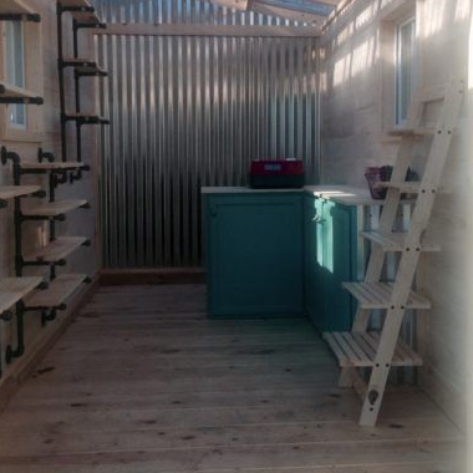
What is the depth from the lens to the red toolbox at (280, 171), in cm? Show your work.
Edges: (249, 173), (304, 173)
Physical span across the view ≈ 39.2 cm
Span in pixels = 304 - 249 = 55 px
Focal length ≈ 700 px
Depth = focal length · physical span / span in pixels = 700 · 39.2 / 55 = 498.9 cm
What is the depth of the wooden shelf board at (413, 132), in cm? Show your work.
Edges: (387, 132), (434, 132)
Physical span across the view ≈ 21.3 cm
Span in pixels = 434 - 387 = 47 px
Depth = focal length · physical span / span in pixels = 700 · 21.3 / 47 = 317.2 cm
